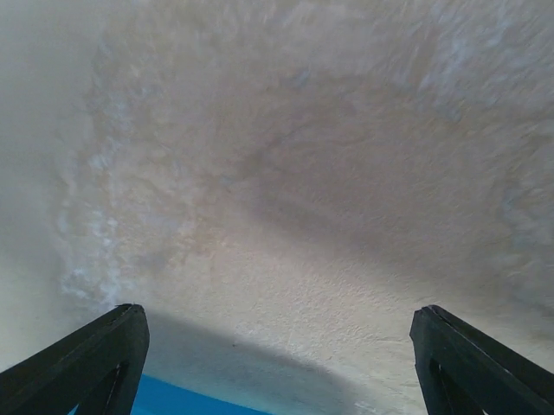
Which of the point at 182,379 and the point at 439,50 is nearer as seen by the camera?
the point at 439,50

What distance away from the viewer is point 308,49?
133mm

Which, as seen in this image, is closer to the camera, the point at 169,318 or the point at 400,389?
the point at 400,389

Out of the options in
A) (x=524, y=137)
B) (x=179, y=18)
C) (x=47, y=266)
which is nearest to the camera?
(x=524, y=137)

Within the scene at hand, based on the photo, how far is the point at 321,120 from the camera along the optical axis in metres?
0.131

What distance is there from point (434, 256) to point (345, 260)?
31 mm

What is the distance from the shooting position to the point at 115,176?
166 millimetres

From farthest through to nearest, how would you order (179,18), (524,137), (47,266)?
1. (47,266)
2. (179,18)
3. (524,137)

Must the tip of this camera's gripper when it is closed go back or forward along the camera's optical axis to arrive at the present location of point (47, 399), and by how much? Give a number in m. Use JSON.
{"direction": "back", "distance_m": 0.039}

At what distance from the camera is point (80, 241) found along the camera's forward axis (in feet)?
0.573

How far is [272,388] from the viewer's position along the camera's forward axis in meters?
0.139

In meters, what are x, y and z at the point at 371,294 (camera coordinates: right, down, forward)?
(0.035, 0.033, 0.125)

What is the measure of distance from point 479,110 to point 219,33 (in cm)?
10.8

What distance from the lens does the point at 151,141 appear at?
0.521 feet

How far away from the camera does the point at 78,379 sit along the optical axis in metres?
0.064

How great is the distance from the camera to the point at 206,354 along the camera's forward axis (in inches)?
5.88

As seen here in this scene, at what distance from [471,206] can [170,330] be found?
0.135 m

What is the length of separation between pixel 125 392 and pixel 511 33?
0.510 feet

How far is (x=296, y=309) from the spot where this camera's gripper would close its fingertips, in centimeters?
4.1

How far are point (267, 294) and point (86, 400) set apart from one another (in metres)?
0.074

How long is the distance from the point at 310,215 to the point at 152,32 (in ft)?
0.375

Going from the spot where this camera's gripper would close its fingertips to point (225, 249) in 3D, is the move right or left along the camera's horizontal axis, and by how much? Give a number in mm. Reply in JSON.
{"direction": "left", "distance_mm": 23}

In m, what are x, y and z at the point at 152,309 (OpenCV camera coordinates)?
(-0.059, 0.049, 0.159)

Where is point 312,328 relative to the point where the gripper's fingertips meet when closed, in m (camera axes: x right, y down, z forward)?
(0.013, 0.015, 0.037)

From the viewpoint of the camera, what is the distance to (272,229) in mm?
138

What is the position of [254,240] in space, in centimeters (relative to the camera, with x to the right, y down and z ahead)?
(-1.0, 1.5, 14.1)
